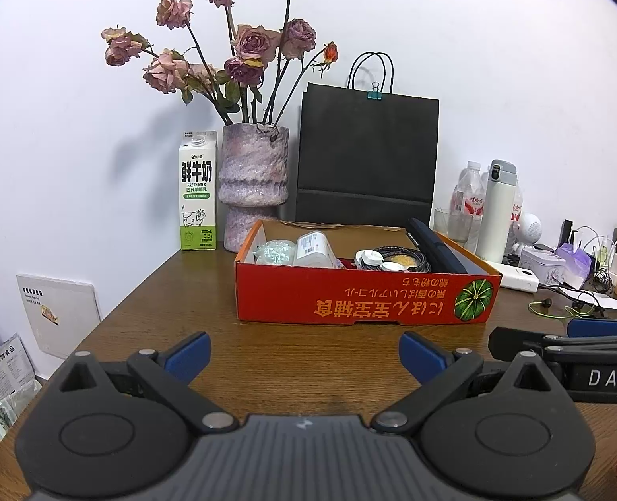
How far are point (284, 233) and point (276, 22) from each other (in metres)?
0.48

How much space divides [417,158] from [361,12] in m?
0.39

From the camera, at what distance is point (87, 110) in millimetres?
553

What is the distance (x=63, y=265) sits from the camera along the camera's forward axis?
67.4cm

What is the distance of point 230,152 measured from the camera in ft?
1.62

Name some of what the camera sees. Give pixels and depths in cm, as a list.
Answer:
- milk carton (197, 190): 53.0 cm
- brown wooden table (157, 312): 32.8 cm
- plain white wall (507, 74): 54.4 cm

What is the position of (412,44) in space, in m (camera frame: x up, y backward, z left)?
(0.478, -0.536, -0.241)

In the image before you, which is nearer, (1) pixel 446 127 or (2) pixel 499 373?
(2) pixel 499 373

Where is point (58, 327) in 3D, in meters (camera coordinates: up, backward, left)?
(-0.256, -0.724, 0.860)

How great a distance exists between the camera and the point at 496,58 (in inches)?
20.97

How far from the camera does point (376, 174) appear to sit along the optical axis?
1.714 ft

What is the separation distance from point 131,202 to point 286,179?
0.40m

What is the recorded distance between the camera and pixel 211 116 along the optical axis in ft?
1.92

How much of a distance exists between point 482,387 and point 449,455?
0.05 meters

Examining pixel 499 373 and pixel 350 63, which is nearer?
pixel 499 373

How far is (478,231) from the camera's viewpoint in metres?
0.59

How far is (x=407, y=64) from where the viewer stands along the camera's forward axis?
1.811 feet
